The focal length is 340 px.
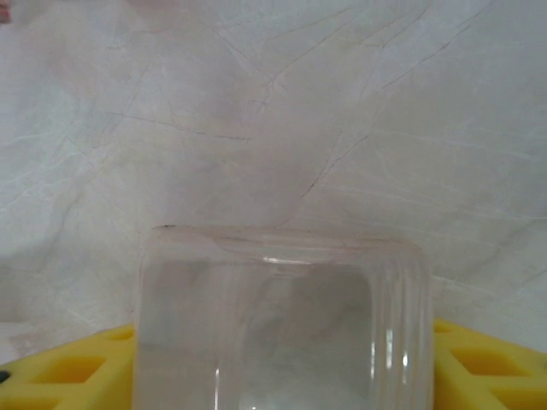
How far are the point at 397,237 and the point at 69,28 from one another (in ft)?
0.560

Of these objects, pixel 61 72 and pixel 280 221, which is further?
pixel 61 72

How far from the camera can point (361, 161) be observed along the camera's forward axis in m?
0.115

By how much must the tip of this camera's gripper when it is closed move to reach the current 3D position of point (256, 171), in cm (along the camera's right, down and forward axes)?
(-0.6, -4.8, 3.2)

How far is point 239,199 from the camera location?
12.5 centimetres

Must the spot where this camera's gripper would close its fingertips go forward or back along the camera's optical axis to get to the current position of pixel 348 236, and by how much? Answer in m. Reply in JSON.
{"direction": "forward", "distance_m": 0.021}

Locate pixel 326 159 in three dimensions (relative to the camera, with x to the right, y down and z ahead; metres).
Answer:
(0.020, -0.016, 0.118)

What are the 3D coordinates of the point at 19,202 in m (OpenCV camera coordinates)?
(-0.115, -0.002, 0.153)

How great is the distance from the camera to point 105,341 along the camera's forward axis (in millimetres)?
74

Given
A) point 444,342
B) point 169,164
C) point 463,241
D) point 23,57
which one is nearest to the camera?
point 444,342

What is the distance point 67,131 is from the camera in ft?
0.492

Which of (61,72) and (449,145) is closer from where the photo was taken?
(449,145)

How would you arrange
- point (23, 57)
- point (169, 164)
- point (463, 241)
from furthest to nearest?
point (23, 57) → point (169, 164) → point (463, 241)

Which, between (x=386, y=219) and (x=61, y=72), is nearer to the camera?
(x=386, y=219)

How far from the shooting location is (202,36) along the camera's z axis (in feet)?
0.448

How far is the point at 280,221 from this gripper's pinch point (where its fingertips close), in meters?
0.040

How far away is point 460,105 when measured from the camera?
10.9cm

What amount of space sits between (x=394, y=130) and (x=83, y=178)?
0.128 m

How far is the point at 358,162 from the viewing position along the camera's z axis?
0.378 feet

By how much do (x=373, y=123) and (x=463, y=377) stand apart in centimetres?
8.1

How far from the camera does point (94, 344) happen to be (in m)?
0.073

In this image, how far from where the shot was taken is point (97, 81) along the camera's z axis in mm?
148

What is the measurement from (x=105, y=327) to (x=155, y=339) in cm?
8.3

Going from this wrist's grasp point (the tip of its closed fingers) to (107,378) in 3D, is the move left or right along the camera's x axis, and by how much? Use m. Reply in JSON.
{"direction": "left", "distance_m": 0.031}

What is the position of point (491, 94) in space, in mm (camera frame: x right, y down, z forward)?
(71, -36, 106)

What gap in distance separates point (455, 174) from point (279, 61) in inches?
2.92
